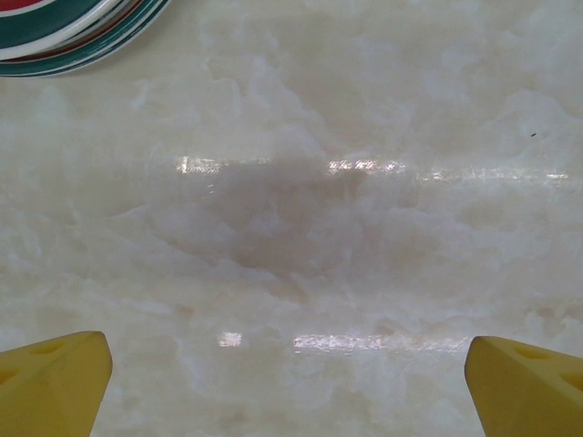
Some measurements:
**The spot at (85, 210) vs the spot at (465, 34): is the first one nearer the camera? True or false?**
False.

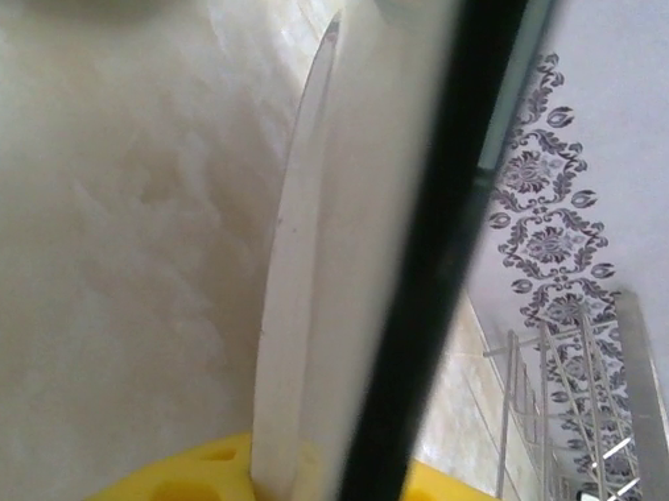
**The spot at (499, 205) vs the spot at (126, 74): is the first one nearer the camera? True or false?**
False.

